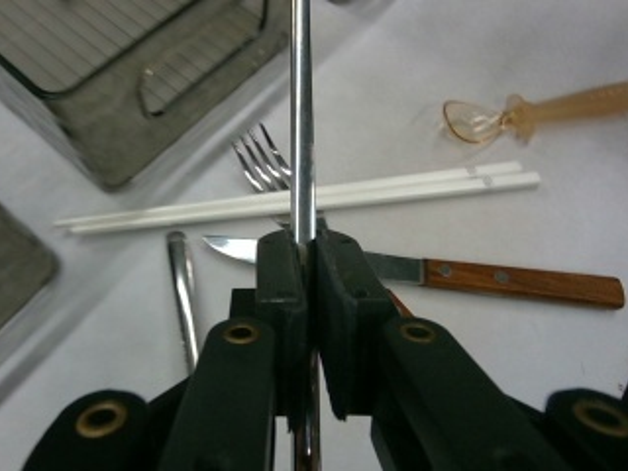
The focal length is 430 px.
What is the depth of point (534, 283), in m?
0.203
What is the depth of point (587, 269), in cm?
21.8
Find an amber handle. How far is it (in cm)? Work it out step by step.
Location: (597, 291)
Endpoints: (427, 274), (622, 294)
Apparent size = √((622 - 427)² + (294 - 274)²) = 196 px
Actual size ≈ 9.6 cm
Distance = focal length × actual size / apparent size = 430 × 9.6 / 196 = 21.1 cm
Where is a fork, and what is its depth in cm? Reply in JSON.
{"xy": [267, 171], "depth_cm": 22.9}
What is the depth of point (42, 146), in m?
0.231
